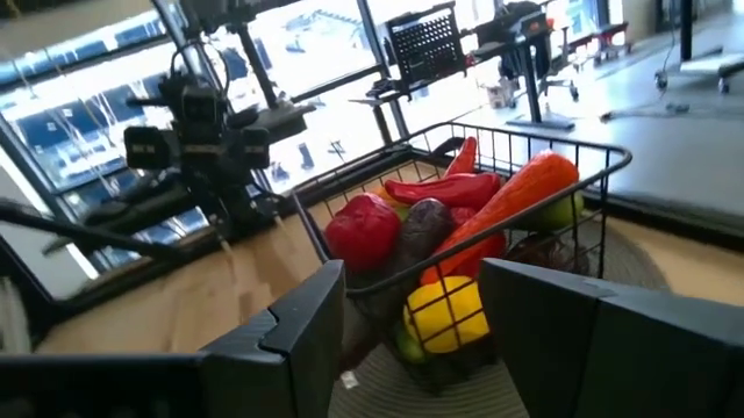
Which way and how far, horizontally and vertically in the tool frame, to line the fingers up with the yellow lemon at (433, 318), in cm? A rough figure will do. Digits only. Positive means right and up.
(3, -10)
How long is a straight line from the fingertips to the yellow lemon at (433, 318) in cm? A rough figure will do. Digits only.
16
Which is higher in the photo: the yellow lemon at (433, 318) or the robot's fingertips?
the robot's fingertips
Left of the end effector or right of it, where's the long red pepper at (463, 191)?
right
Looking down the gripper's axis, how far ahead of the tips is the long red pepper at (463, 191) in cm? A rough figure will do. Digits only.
23
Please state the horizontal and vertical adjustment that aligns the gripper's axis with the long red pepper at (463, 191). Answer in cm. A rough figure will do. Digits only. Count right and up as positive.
(6, -5)
